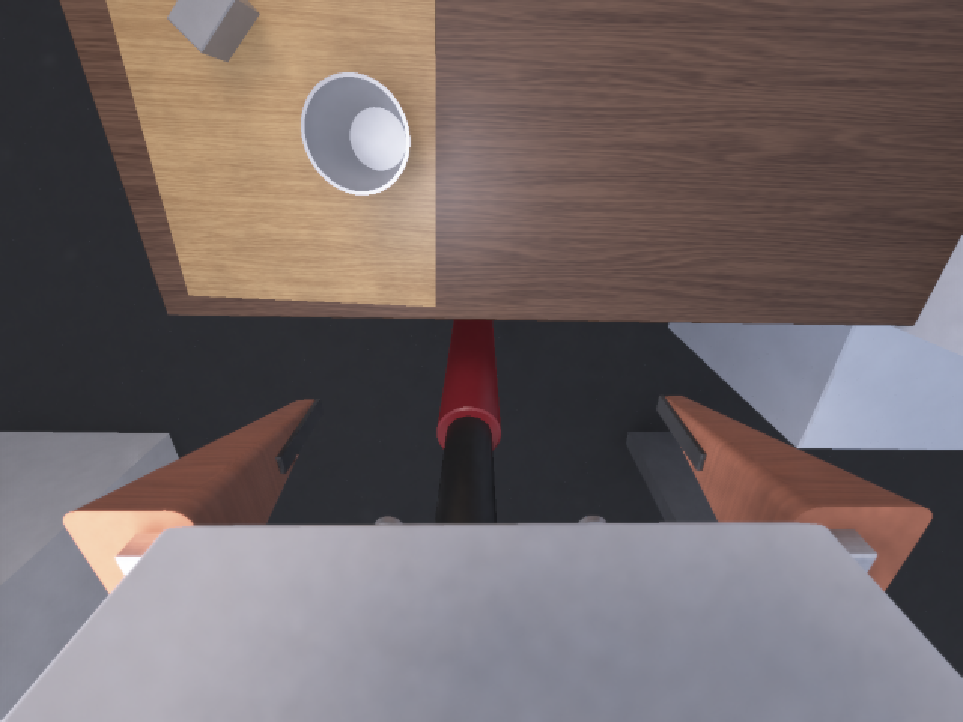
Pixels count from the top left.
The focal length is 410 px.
Relative to the gripper, the block at (214, 24) is on the left.
Your fingertips get to the cup at (355, 133) if you move the hand 0.134m left, 0.089m up and 0.369m forward.
The gripper-frame move from the fingertips to the spot at pixel (351, 197) is 0.149m left, 0.027m up and 0.373m forward.
The block at (214, 24) appears at a camera distance of 0.350m.
